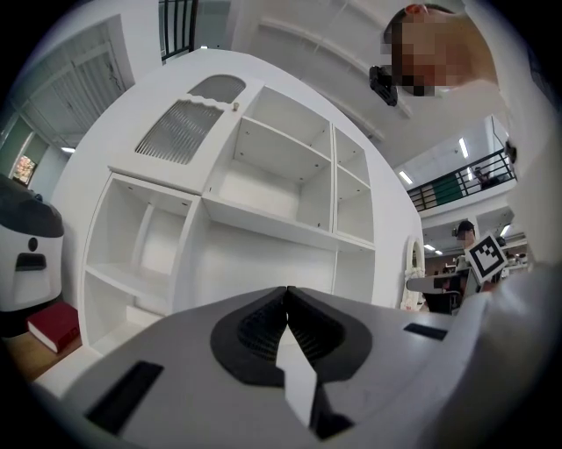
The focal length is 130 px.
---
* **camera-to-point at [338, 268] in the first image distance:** 69.5 centimetres
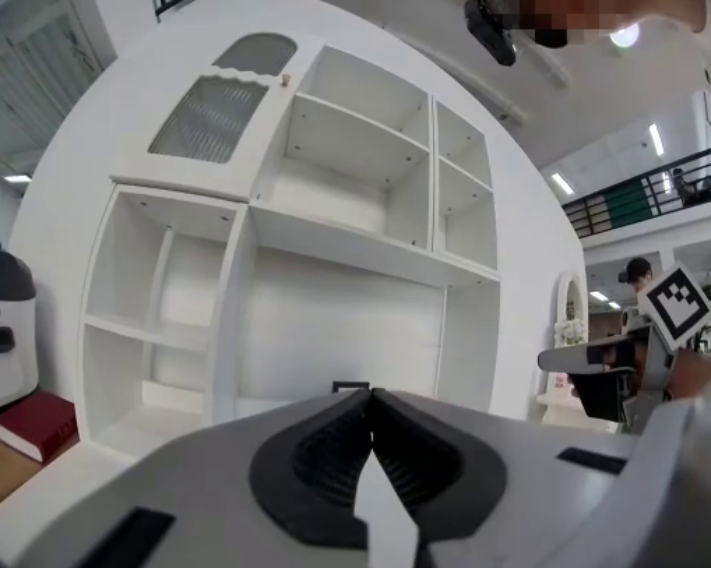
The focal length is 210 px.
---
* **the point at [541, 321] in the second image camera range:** 101.8 centimetres
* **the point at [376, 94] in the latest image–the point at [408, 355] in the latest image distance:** 97.0 centimetres
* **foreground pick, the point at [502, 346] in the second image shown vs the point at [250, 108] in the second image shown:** the point at [250, 108] in the second image shown
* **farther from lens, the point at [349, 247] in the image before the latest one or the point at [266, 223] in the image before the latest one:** the point at [349, 247] in the image before the latest one
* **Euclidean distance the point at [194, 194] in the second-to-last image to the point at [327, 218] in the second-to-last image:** 40.9 centimetres
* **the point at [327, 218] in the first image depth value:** 45.0 centimetres
